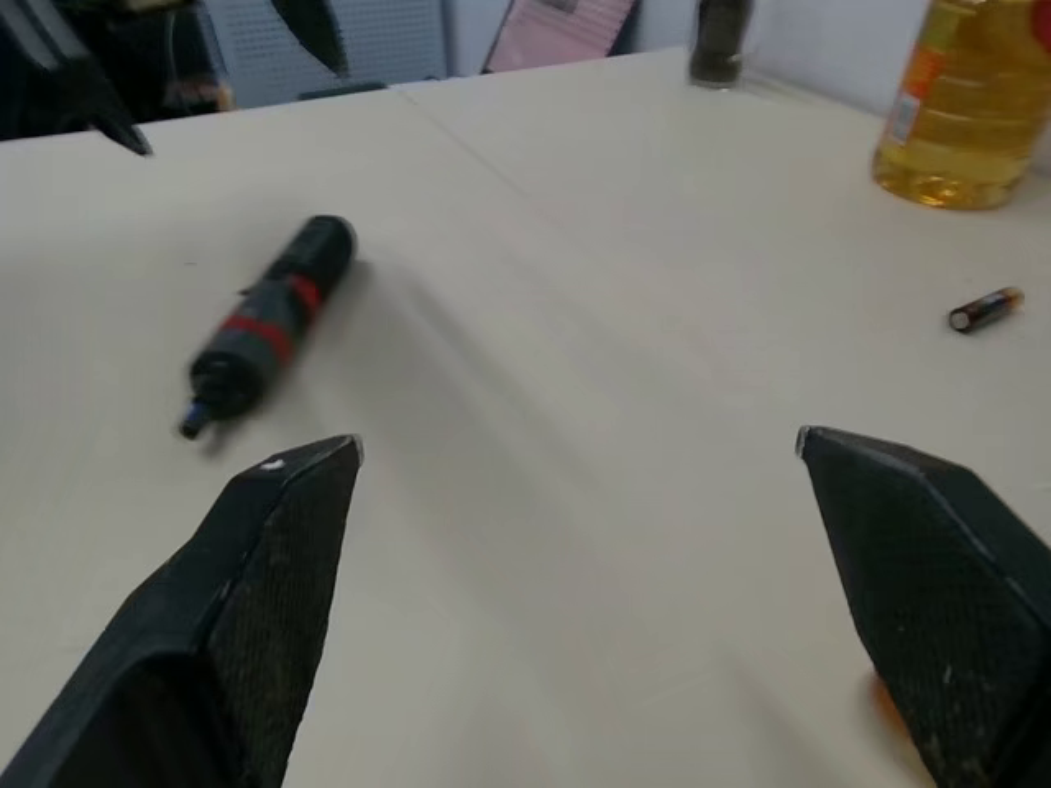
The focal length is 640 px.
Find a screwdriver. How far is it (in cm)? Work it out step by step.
Location: (257, 340)
Opposite edges: (236, 307), (295, 352)
Span in pixels = √((295 - 236)² + (352 - 307)²) = 74 px
Physical span ≈ 3.5 cm
Depth = focal length · physical span / span in pixels = 640 · 3.5 / 74 = 30.3 cm
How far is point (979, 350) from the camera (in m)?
0.337
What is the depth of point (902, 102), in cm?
44.4
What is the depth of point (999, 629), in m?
0.060
